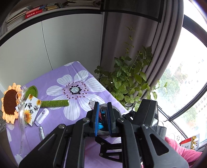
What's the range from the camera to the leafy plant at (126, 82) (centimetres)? 58.4cm, roughly.
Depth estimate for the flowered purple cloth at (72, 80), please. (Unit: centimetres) It's 34.8cm away.
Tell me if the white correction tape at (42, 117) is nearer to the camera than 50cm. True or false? True
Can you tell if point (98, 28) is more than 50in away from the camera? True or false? False
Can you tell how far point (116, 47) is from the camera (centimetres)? Estimated at 70.5cm.
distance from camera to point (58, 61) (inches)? The depth is 22.5in.
